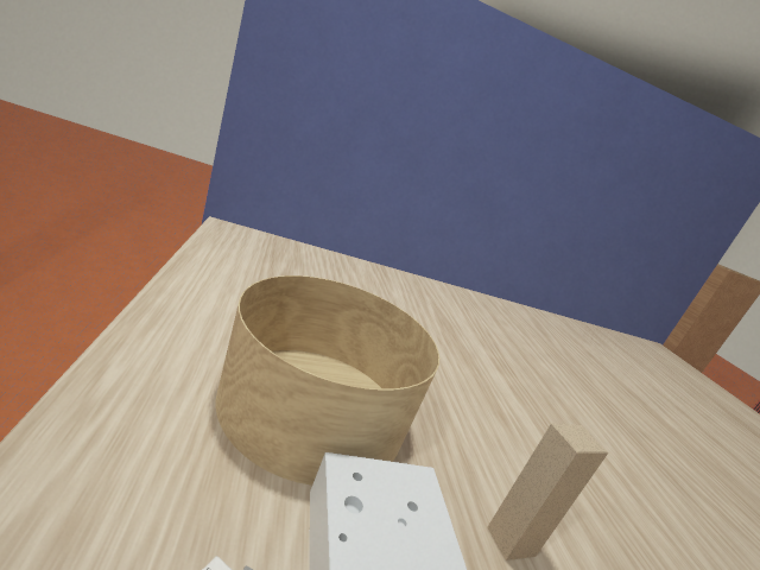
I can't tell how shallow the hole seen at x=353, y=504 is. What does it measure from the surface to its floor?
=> About 0.3 in.
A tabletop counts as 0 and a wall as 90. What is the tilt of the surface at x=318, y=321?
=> About 90°.
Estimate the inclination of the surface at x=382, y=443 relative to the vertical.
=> About 1°.
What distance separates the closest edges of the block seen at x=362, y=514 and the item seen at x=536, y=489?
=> About 2.4 in.
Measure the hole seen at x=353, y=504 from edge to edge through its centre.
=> About 0.5 in.
